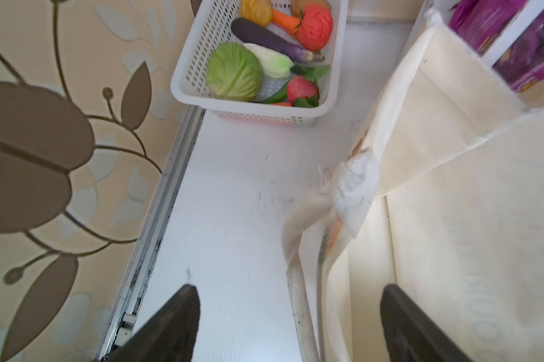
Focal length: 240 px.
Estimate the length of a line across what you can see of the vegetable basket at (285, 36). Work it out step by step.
Actual size ≈ 26.3 cm
Opposite edges: (192, 25), (342, 44)
Size in the image = sqrt((342 - 192)^2 + (44 - 25)^2) = 151 px
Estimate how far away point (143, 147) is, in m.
0.424
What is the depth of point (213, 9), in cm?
44.9
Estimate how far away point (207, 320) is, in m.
0.349
